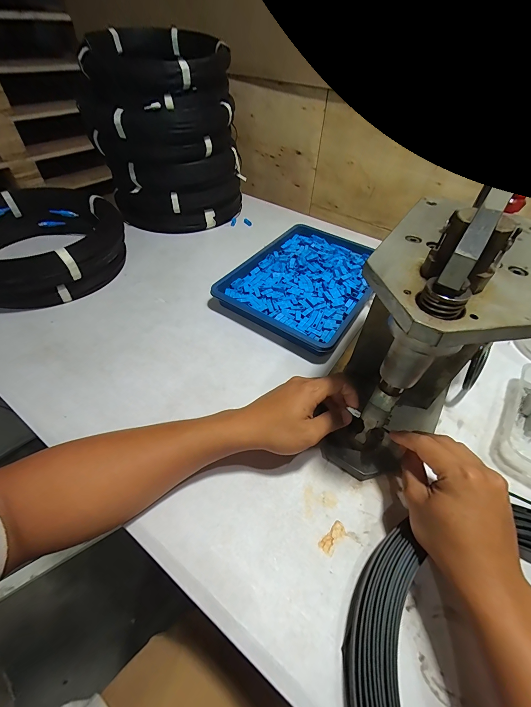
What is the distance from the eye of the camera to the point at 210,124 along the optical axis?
0.571 m

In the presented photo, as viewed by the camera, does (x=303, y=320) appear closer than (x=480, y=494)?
No

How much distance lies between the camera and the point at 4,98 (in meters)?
0.881

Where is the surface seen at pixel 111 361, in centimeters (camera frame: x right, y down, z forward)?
(-22.9, 1.2, 43.9)

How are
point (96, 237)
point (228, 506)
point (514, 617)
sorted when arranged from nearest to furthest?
point (514, 617) → point (228, 506) → point (96, 237)

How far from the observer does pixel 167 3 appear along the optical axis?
24.28 inches

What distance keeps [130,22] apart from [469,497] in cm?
95.7

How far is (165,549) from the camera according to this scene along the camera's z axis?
0.949 ft

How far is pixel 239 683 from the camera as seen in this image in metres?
0.333

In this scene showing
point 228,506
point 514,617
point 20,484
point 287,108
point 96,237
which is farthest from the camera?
point 287,108

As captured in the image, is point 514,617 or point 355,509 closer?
point 514,617

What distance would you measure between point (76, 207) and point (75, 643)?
3.511 feet

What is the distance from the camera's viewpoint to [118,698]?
12.93 inches

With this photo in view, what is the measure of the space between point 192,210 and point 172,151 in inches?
4.48

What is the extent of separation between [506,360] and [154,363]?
0.561 metres

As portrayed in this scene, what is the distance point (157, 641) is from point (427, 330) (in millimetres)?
485

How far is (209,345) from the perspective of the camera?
1.570ft

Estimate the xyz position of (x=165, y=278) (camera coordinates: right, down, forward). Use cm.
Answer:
(-19.6, -14.7, 57.8)

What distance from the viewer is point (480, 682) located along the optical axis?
238mm

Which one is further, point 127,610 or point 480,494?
point 127,610

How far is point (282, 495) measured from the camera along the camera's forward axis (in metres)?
0.330

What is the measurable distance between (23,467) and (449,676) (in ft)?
1.342

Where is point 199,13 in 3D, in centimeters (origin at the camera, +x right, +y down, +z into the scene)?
(-15.1, -77.7, 67.1)
